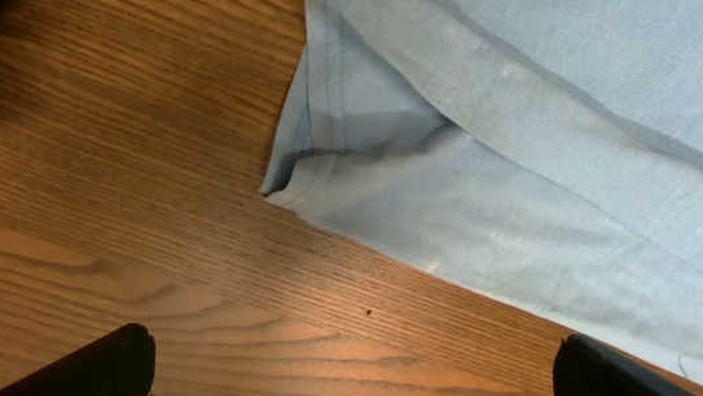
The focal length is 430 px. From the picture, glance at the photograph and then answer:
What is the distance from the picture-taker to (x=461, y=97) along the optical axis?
18.5 centimetres

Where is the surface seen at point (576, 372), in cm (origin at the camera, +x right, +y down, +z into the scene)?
(4.6, 3.6, 8.7)

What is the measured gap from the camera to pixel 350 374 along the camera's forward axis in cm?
25.1

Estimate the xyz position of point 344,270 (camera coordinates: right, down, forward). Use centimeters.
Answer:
(-0.3, 3.8, 22.7)

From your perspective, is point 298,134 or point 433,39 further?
point 298,134

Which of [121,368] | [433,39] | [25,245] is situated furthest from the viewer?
[25,245]

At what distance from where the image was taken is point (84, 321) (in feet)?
0.785

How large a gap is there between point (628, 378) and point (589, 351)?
1.2 centimetres

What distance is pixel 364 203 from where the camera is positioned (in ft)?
0.691

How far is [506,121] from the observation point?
18.9 centimetres

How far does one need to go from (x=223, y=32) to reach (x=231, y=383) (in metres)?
0.194

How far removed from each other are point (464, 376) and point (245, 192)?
0.164 metres

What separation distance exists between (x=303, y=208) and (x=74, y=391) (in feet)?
0.480

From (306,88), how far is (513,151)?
0.325 feet

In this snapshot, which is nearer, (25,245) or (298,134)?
(298,134)

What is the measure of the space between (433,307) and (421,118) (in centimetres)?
10.4

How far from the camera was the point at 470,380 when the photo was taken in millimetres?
252

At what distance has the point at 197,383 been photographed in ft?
0.835

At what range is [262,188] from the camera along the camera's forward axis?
210 millimetres

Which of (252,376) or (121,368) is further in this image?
(252,376)

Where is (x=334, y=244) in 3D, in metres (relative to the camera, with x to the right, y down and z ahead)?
(-0.009, 0.024, 0.221)

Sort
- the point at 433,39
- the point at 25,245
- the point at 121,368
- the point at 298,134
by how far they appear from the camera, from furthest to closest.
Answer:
the point at 25,245 > the point at 298,134 > the point at 433,39 > the point at 121,368

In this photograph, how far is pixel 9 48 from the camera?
0.621 feet
